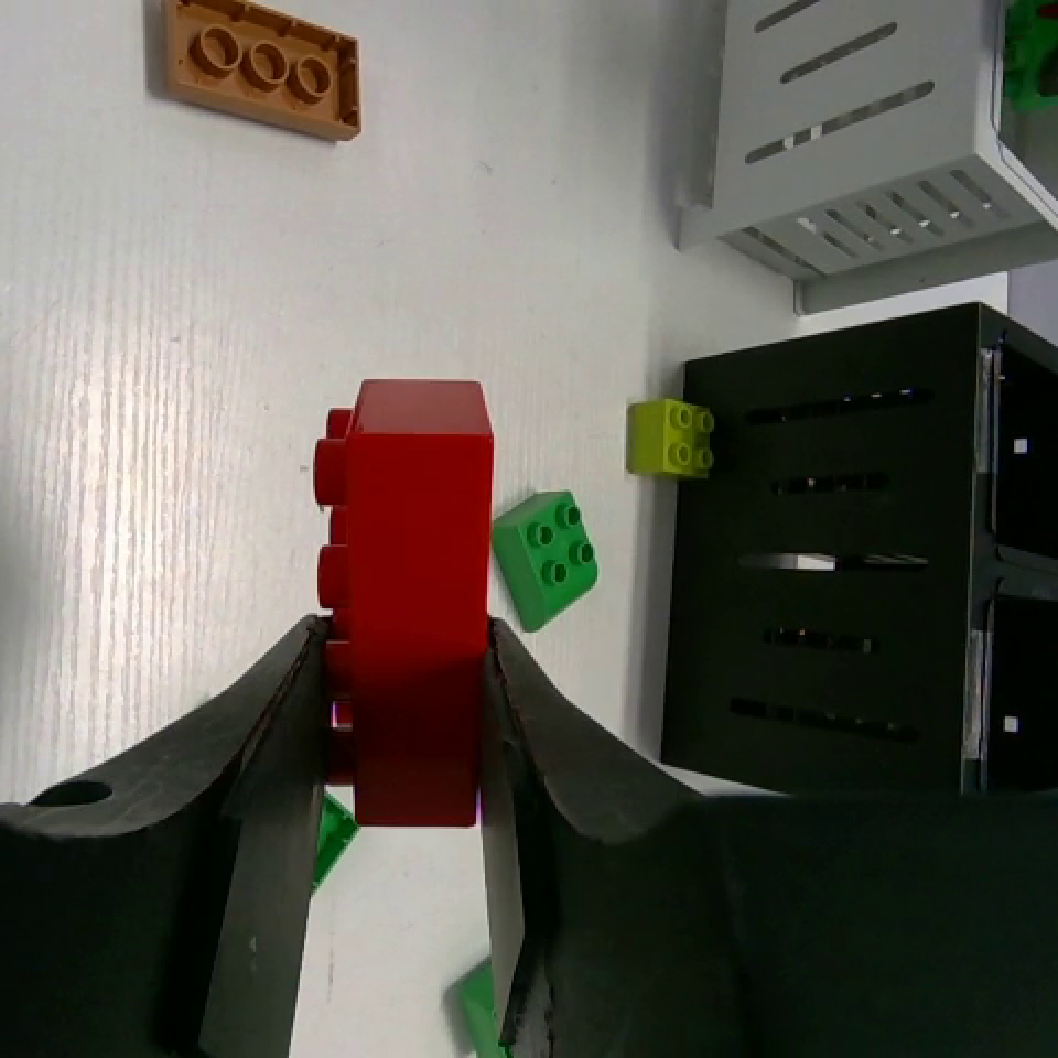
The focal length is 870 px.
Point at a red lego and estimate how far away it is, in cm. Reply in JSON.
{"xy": [404, 463], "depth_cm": 11.2}
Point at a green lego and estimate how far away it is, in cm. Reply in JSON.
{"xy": [545, 556], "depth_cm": 32.9}
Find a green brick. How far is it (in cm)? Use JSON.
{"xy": [477, 990], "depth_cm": 32.1}
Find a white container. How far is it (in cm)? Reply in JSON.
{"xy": [878, 175], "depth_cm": 33.0}
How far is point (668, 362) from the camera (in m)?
0.40
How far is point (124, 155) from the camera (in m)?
0.25
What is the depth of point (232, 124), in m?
0.27
